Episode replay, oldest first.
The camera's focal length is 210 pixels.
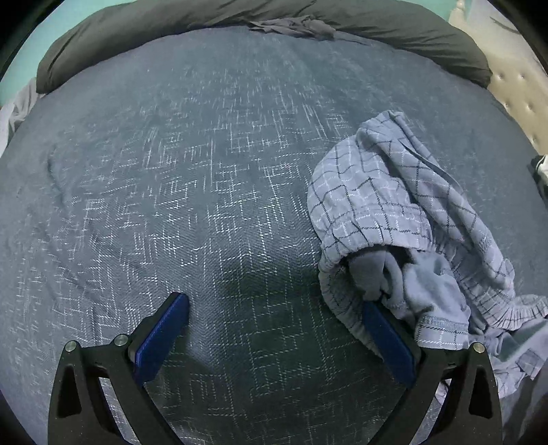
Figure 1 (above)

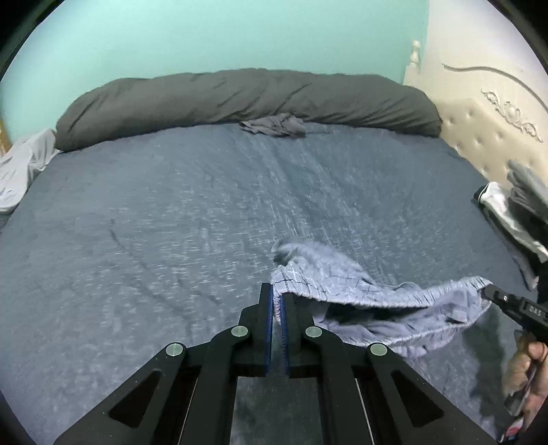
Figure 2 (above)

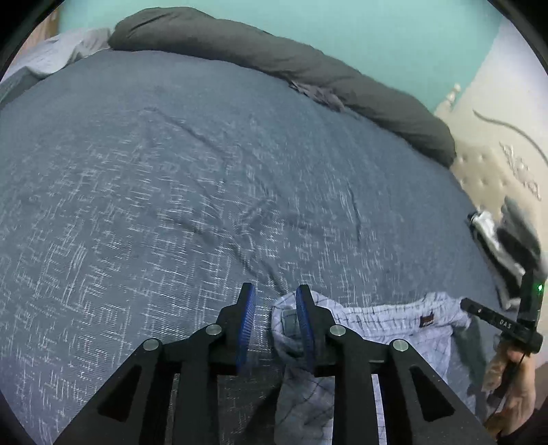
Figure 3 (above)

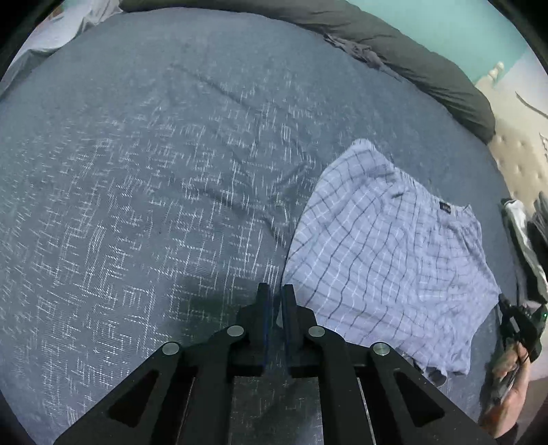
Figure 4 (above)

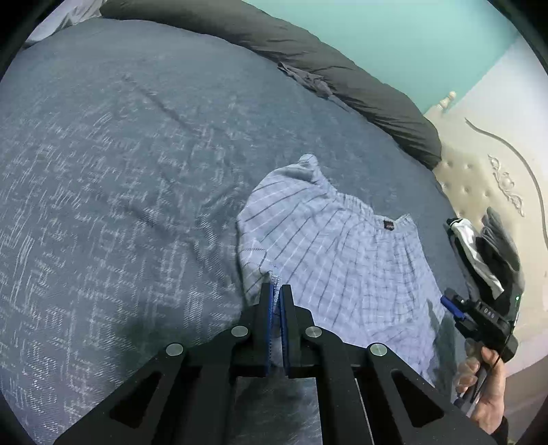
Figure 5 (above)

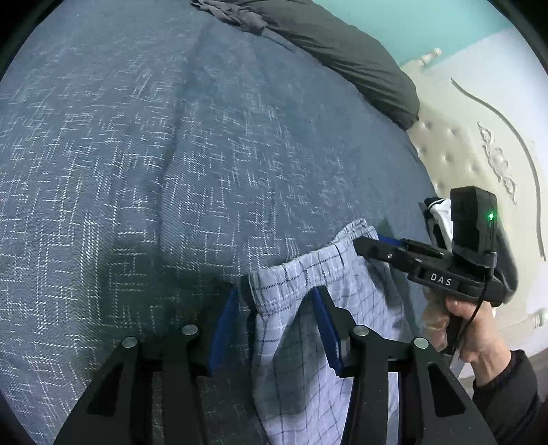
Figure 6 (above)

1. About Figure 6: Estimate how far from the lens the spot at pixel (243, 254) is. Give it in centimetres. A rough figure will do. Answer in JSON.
{"value_cm": 13}
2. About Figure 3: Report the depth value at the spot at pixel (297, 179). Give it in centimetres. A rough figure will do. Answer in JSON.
{"value_cm": 27}
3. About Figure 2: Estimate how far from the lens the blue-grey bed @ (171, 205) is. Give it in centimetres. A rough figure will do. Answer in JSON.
{"value_cm": 36}
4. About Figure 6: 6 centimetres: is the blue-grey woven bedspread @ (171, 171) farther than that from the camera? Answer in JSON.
{"value": true}
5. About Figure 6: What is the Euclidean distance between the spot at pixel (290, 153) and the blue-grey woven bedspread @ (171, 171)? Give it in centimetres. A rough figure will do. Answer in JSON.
{"value_cm": 12}
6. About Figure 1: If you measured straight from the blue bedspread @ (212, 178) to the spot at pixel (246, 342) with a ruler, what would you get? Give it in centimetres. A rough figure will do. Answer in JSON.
{"value_cm": 10}
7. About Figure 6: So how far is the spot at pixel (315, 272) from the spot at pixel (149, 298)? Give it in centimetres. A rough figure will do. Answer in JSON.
{"value_cm": 11}
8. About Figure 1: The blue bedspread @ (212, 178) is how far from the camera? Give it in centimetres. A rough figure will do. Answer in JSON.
{"value_cm": 13}
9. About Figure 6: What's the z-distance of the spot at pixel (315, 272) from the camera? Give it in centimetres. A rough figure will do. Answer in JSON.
{"value_cm": 14}
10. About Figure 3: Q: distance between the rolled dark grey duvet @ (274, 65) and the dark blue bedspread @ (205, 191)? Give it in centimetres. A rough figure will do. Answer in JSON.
{"value_cm": 68}
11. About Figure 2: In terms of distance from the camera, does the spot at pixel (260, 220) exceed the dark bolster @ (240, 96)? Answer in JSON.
{"value": false}
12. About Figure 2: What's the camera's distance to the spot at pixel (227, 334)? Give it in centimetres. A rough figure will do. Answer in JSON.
{"value_cm": 7}
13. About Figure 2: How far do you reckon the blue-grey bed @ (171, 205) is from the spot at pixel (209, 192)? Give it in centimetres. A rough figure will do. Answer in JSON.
{"value_cm": 8}
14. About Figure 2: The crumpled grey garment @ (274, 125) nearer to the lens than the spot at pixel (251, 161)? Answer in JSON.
{"value": false}
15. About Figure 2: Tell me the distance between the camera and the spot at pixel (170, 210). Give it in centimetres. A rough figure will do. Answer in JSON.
{"value_cm": 35}
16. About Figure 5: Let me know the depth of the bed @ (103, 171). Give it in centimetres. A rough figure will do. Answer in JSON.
{"value_cm": 9}
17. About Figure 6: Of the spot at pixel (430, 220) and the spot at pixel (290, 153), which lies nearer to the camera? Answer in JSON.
{"value": "spot at pixel (290, 153)"}
